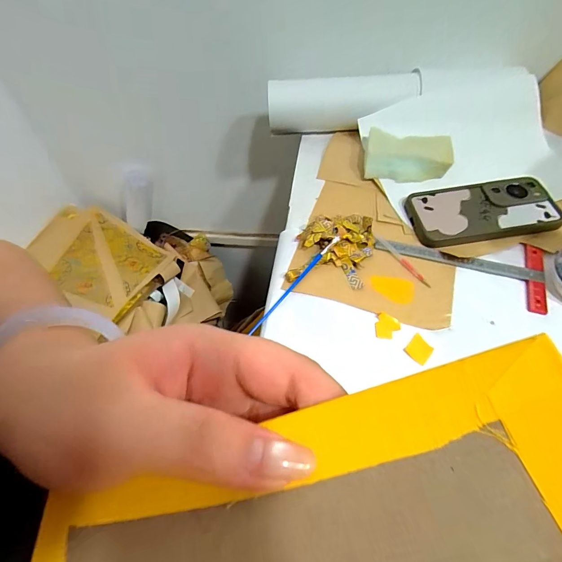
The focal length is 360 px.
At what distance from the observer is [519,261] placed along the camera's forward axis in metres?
0.38

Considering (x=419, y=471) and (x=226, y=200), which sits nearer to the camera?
(x=419, y=471)

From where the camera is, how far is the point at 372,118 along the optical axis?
0.48 meters

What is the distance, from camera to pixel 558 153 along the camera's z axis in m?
0.46

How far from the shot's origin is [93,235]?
0.80 metres

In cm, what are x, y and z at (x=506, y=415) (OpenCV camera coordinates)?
(6.0, 3.6, 9.6)

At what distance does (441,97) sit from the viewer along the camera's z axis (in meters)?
0.48

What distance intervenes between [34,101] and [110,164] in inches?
6.76

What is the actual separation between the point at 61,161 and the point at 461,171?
65.6cm

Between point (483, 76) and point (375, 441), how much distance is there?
54.4cm

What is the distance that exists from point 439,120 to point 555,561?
51.2 cm

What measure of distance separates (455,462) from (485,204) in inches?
15.65

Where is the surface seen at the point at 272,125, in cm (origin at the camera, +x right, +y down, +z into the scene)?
(-1.3, -22.6, 52.3)

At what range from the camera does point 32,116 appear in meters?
0.53

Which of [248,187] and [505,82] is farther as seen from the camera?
[248,187]

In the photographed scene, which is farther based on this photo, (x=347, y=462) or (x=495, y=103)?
(x=495, y=103)

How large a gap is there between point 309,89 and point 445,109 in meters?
0.18

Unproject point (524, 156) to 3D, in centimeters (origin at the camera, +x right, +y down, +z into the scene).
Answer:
(31.8, -16.2, 47.0)

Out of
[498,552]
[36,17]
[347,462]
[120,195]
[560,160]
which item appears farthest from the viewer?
[120,195]

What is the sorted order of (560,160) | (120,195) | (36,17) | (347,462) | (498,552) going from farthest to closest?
(120,195), (560,160), (36,17), (347,462), (498,552)

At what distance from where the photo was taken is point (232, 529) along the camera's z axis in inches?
4.48

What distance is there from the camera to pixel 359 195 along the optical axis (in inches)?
17.84

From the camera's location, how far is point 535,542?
82 mm
